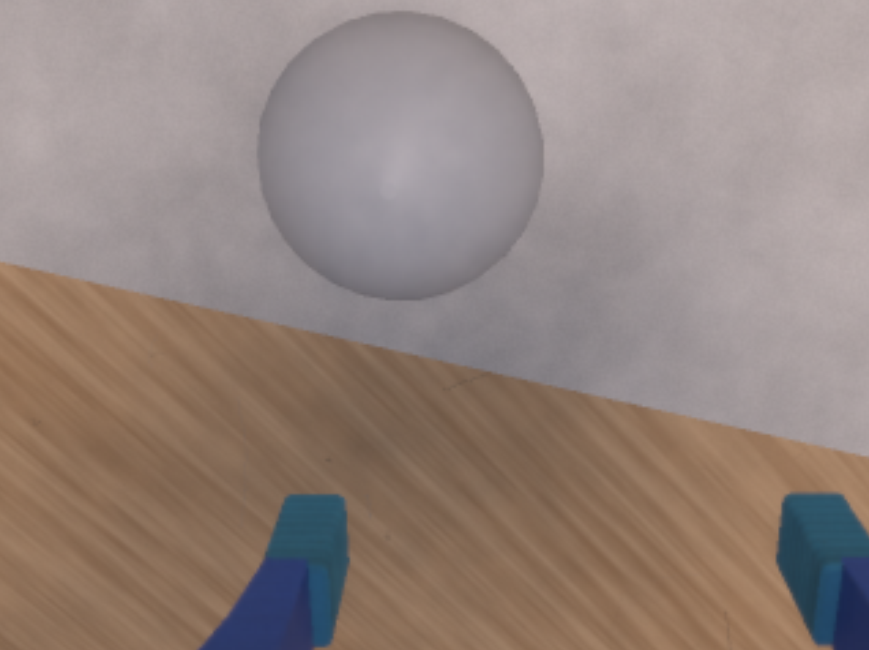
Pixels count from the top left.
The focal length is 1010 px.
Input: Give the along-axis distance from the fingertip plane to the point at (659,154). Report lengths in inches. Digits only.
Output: 6.1
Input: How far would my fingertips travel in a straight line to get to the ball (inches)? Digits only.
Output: 3.8
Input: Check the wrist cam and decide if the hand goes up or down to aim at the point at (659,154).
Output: up
